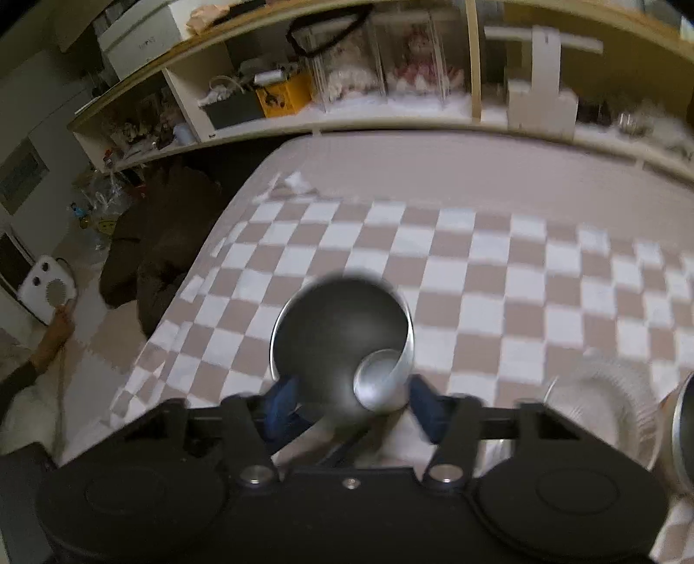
Which of these two is further from the camera: the cup near column 343, row 343, the spot at pixel column 162, row 385?
[a] the cup near column 343, row 343
[b] the spot at pixel column 162, row 385
Answer: b
which one closer to camera, the spot at pixel column 142, row 248 or the spot at pixel column 118, row 498?
[a] the spot at pixel column 142, row 248
[b] the spot at pixel column 118, row 498
Answer: b
From the camera, how far is the spot at pixel column 493, row 263?
[a] 12.1 centimeters
[b] 7.8 centimeters
[c] 18.8 centimeters
[d] 29.1 centimeters
Answer: d
